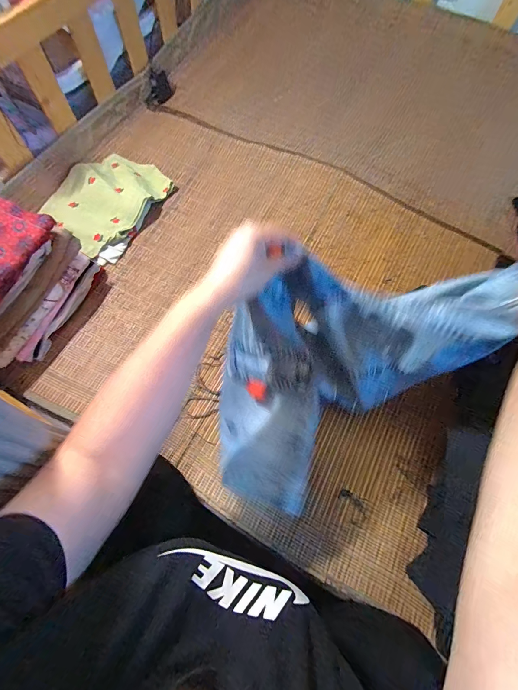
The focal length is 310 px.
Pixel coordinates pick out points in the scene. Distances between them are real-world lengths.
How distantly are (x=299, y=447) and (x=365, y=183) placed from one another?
613 millimetres

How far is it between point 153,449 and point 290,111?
0.915 metres

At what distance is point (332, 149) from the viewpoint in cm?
78.8

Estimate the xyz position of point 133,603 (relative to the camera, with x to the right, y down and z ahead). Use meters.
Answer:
(-0.094, 0.194, 0.231)

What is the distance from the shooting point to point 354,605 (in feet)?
1.459

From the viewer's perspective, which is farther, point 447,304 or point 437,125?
point 437,125

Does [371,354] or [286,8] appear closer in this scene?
[371,354]

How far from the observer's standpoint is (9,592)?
0.189 meters

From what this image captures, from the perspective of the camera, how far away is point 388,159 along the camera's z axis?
774 mm

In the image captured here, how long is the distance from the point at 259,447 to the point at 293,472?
0.058 meters

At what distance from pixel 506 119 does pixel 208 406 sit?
1.100m

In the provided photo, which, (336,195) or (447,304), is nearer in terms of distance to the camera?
(447,304)

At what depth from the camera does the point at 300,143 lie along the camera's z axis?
0.791 metres

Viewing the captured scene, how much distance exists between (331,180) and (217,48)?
553 millimetres

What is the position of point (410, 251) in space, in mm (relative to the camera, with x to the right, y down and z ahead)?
(334, -206, 678)

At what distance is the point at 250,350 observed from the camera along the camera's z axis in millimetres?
430

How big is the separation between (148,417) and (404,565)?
45.5cm

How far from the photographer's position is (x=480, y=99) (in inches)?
33.60

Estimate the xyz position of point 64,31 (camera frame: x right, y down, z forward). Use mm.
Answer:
(-372, -600, 589)

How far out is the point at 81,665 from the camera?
0.611ft

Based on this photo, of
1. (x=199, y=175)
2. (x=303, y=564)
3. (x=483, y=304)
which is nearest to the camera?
(x=483, y=304)

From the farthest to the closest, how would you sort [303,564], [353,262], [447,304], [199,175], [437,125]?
[437,125], [199,175], [353,262], [303,564], [447,304]

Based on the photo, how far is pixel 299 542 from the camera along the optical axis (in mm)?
480
